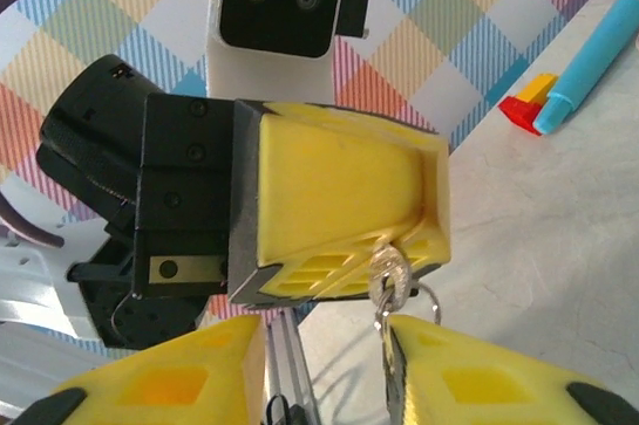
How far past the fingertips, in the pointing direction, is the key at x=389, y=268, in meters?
0.010 m

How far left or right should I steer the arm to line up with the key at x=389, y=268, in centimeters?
right: 1.4 cm

